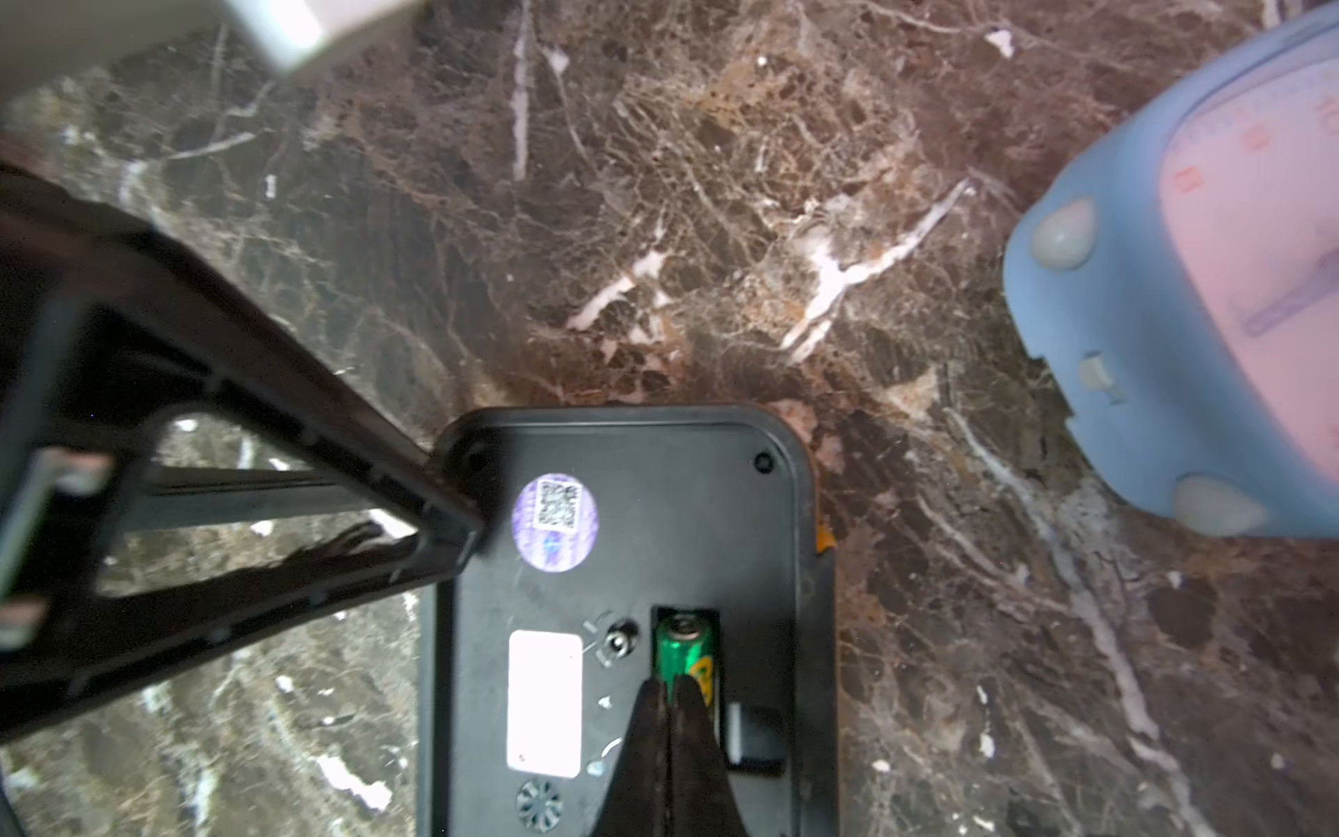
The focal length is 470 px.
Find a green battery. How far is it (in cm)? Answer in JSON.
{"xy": [685, 635], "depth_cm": 11.0}
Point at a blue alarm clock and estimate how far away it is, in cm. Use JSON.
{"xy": [1174, 251], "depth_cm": 8.5}
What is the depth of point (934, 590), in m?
0.136
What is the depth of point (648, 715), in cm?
8.1
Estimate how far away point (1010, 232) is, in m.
0.137
